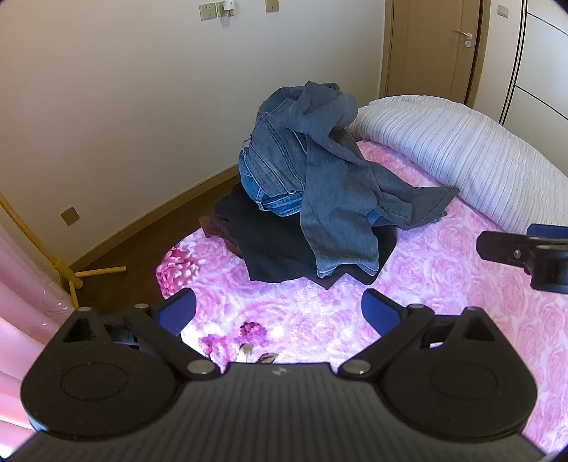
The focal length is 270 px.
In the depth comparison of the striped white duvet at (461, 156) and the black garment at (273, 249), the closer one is the black garment.
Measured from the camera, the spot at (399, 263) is 485 mm away.
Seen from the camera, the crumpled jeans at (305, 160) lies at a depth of 404 mm.
